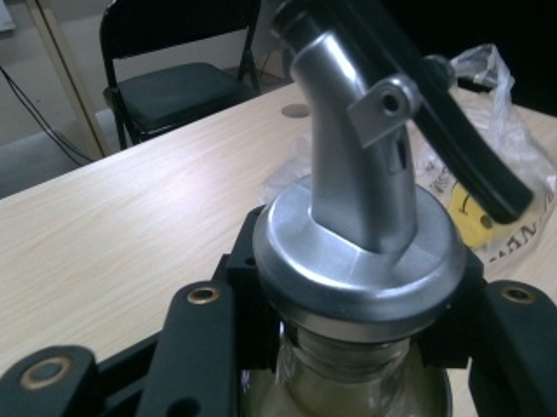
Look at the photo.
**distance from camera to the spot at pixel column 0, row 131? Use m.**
roughly 1.360 m

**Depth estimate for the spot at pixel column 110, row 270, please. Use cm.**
roughly 36.3 cm

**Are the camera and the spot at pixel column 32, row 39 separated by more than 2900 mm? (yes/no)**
no

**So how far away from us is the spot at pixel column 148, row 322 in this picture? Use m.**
roughly 0.316 m

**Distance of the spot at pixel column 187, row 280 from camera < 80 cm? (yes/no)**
yes

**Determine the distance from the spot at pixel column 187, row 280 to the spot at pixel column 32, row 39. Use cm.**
roughly 135.2 cm

